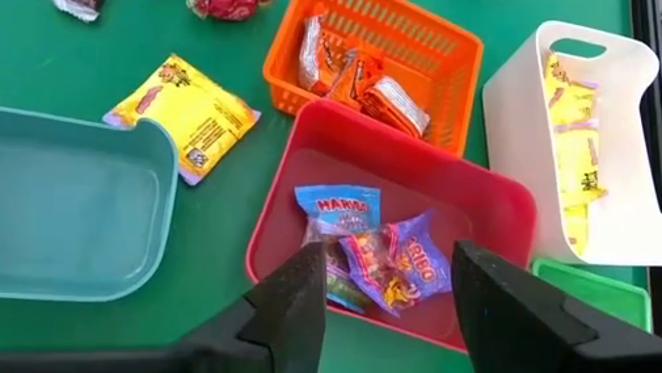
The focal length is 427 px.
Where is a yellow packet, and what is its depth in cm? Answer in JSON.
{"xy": [183, 111], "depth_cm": 29.7}
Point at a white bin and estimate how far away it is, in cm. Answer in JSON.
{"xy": [643, 229], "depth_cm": 36.3}
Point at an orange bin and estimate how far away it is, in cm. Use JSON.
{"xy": [437, 39], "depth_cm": 34.9}
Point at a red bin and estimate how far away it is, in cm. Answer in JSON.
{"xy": [503, 197], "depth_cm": 32.2}
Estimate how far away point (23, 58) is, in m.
0.285
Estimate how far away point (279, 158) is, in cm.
32.5
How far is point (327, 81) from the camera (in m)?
0.331
